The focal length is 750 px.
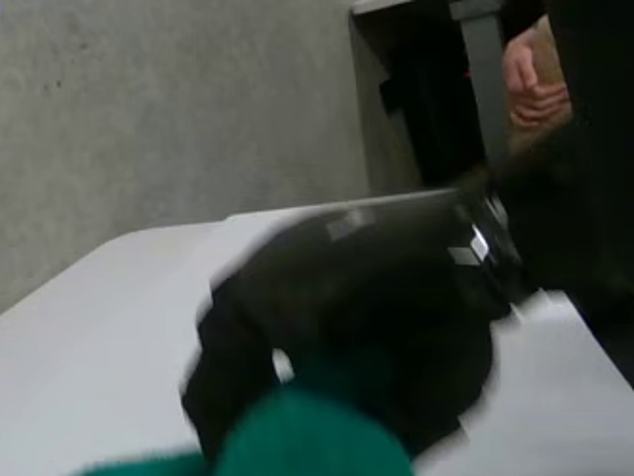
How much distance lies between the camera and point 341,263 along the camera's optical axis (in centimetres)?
25.7

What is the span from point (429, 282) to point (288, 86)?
1233 millimetres

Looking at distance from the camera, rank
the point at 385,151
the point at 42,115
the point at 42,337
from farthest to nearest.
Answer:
the point at 385,151, the point at 42,115, the point at 42,337

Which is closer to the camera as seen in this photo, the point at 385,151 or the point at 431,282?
the point at 431,282

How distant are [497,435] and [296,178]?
106.6 cm

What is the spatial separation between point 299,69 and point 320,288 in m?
1.29

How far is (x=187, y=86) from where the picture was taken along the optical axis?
114.4 centimetres

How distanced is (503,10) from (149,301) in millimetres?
1244

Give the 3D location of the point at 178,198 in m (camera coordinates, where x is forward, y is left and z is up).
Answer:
(1.103, 0.208, 0.059)

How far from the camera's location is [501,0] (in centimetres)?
164.4

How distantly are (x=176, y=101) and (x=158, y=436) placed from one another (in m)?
0.73

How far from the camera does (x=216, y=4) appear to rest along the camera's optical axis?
4.050 ft

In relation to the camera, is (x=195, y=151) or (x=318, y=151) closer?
(x=195, y=151)

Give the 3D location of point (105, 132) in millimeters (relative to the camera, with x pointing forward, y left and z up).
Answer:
(972, 282, 141)

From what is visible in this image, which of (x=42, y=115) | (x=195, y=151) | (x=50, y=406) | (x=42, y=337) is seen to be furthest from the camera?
(x=195, y=151)

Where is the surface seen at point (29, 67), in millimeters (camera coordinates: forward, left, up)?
(860, 344, 204)

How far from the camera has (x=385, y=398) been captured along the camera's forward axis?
0.842ft

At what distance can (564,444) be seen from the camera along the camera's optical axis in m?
0.38

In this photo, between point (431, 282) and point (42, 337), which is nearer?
point (431, 282)

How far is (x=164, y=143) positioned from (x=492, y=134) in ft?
3.09

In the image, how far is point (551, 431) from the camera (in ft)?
1.29

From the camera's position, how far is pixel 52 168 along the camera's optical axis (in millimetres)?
884

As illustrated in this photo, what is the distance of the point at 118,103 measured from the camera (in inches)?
39.34
